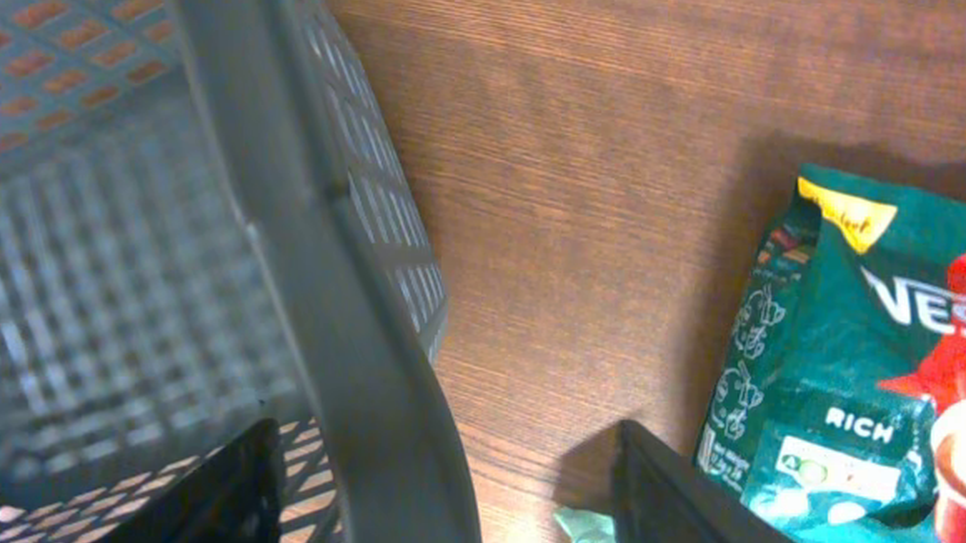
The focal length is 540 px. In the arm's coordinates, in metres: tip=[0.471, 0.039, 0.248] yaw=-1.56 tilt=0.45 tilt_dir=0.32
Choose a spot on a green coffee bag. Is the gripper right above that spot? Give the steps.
Green coffee bag: pixel (855, 365)
Where the gripper would land: (511, 302)
Gap right in the picture ≈ 0.163 m
Gap up in the picture ≈ -0.020 m
Picture right, in the arm's axes = (cos(yaw), sin(yaw)) = (cos(-1.56), sin(-1.56)) = (0.011, -1.000)
Picture up, in the arm's axes = (-sin(yaw), cos(yaw)) = (1.000, 0.011)
Move = gap right * picture right + gap up * picture up = 0.163 * (0.011, -1.000) + (-0.020) * (1.000, 0.011) = (-0.018, -0.163) m
Target = tip + move = (0.471, 0.039) + (-0.018, -0.163) = (0.453, -0.124) m
Length of the move = sqrt((-0.018)^2 + (-0.163)^2) = 0.164 m
Lined up (within 0.02 m)? 0.164 >= 0.02, so no
